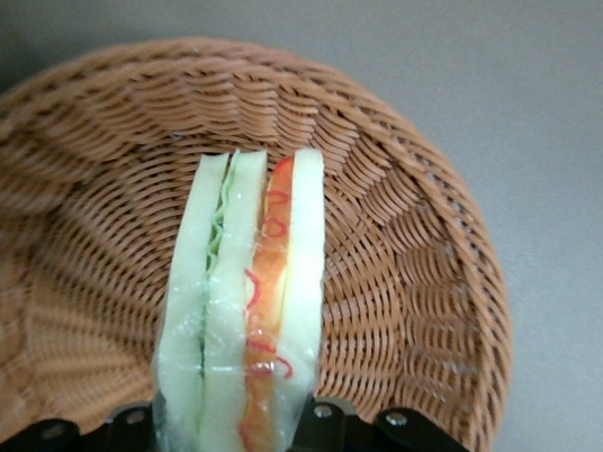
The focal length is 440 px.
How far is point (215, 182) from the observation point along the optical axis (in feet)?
0.506

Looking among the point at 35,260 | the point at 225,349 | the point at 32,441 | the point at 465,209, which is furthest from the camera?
the point at 35,260

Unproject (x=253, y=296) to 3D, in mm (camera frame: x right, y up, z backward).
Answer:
(-14, -21, -130)

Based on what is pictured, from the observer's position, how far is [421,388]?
9.32 inches

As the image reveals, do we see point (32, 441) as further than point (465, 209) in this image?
No

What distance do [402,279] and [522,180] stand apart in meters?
0.088

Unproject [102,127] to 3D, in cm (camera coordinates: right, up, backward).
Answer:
(-9.3, 4.6, -20.5)

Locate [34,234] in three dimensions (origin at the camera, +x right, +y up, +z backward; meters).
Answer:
(-0.143, -0.005, -0.231)

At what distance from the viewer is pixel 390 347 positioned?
9.65 inches

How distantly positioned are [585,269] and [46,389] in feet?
1.051

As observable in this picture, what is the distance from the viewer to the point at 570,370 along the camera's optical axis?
260 mm

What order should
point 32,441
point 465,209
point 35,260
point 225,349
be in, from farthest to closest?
point 35,260 → point 465,209 → point 225,349 → point 32,441

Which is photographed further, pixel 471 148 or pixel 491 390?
pixel 471 148

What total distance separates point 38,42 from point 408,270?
0.232m

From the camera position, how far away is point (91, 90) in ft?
0.603

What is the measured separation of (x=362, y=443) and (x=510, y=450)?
0.689ft

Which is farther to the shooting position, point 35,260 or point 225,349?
point 35,260

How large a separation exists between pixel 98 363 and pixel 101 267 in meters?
0.057

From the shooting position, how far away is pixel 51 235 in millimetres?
234

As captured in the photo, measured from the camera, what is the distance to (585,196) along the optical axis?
24.8cm

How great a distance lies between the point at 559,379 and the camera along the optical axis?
26.1cm

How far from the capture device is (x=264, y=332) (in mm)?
127

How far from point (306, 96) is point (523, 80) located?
0.434 ft
